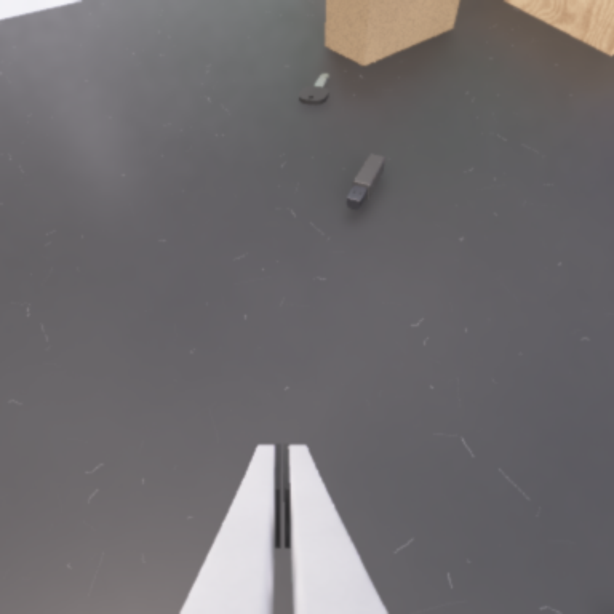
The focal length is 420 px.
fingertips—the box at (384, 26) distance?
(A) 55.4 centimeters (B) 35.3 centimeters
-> B
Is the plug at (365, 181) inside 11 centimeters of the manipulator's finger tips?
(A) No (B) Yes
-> A
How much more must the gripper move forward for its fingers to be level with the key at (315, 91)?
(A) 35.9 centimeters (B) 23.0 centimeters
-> B
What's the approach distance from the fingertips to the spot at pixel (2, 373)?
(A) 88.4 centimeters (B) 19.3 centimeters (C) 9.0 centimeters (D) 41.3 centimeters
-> C
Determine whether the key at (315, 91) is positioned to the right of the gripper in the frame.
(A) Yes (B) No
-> A
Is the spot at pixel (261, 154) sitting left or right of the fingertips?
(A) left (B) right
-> A
